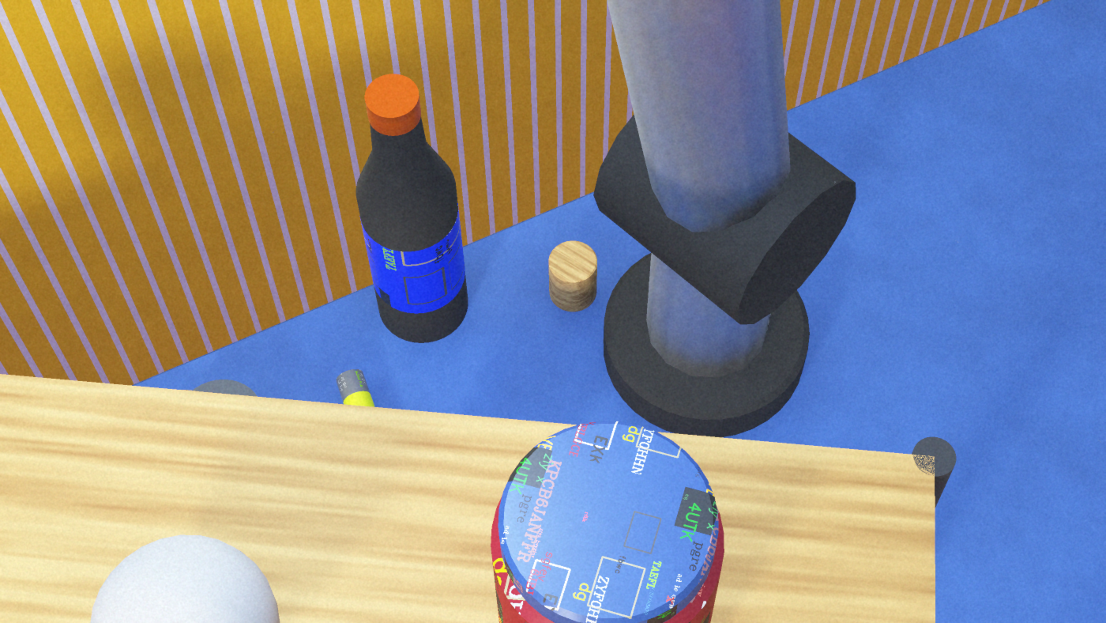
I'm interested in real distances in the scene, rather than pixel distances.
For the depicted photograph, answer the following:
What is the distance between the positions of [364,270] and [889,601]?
117.3cm

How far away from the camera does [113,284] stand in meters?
1.647

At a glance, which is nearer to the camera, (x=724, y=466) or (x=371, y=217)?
(x=724, y=466)

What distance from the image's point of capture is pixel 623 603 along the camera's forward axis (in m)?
0.597

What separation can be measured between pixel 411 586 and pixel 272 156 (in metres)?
0.932

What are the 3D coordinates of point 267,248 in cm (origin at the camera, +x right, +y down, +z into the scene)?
(-28.2, -6.2, 171.7)

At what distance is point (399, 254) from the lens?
1048 millimetres

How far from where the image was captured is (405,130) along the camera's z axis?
96.4 cm

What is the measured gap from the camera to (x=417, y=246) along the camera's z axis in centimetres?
104.1

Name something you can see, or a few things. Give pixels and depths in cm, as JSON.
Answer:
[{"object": "cylinder", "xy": [573, 276], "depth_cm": 112.2}]

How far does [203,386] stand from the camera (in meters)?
1.109

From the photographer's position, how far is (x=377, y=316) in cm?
115.5

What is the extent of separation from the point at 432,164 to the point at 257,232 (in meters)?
0.711

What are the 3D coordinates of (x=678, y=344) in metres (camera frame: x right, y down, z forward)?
(0.077, 0.020, 1.067)

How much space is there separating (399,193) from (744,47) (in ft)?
0.997

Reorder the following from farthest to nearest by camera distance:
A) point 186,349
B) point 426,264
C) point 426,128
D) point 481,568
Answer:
point 186,349
point 426,128
point 426,264
point 481,568

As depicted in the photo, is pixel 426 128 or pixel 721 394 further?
pixel 426 128

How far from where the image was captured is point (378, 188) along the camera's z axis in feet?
3.312
